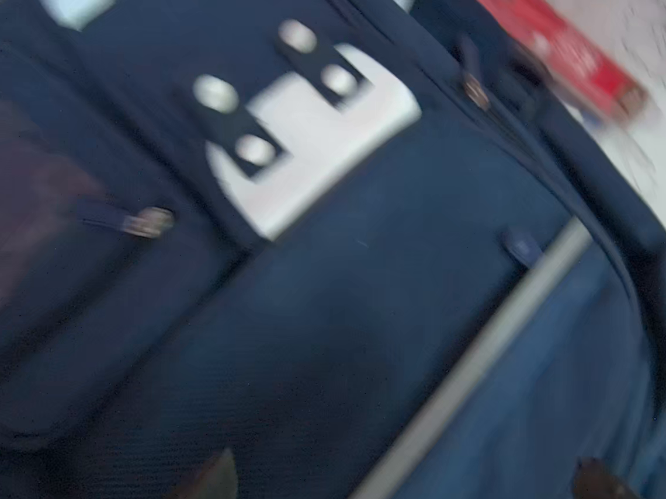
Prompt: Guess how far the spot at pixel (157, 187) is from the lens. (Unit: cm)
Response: I'd say 20.6 centimeters.

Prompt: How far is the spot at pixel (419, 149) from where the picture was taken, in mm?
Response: Close to 195 millimeters.

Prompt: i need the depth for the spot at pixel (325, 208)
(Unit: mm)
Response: It's 187 millimeters away.

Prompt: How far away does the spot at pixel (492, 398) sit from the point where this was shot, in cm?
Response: Looks like 14.9 centimeters.

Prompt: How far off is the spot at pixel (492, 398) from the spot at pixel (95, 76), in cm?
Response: Around 23.5 centimeters, point to point.

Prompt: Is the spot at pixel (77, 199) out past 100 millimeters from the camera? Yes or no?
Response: Yes.

